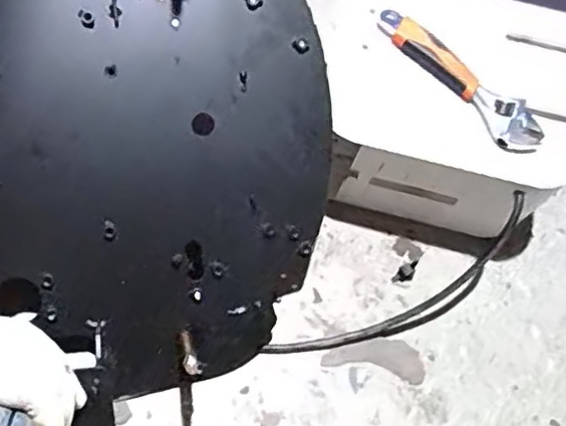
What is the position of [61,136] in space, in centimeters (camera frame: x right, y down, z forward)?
(-19.0, -6.6, 51.8)

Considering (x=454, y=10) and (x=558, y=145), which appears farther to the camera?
(x=454, y=10)

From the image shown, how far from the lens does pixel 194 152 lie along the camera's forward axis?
0.544 meters

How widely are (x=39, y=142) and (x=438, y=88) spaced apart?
366mm

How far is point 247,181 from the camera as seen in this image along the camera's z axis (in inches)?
21.76

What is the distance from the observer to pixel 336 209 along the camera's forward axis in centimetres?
66.6

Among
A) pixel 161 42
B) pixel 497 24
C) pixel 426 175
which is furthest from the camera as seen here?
pixel 497 24

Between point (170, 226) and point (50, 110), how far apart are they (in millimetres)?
143

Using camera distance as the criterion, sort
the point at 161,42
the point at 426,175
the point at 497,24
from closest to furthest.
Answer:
1. the point at 161,42
2. the point at 426,175
3. the point at 497,24

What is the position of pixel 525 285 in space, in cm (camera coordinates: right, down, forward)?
(24.3, 7.5, 65.9)

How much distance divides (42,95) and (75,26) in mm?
64

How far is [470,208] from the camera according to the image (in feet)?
2.063

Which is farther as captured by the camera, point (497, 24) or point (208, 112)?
point (497, 24)

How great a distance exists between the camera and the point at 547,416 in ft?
1.969

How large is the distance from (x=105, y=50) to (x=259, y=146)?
0.510 ft

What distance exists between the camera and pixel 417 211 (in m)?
0.653

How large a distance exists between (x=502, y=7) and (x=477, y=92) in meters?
0.122

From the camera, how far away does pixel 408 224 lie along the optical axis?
2.189ft

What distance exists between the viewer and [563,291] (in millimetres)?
667

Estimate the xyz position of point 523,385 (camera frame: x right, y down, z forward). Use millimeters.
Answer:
(227, 165, 612)

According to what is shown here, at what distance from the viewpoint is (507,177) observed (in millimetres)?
580

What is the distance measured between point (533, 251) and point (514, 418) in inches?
7.01

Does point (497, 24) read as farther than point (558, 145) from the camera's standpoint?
Yes
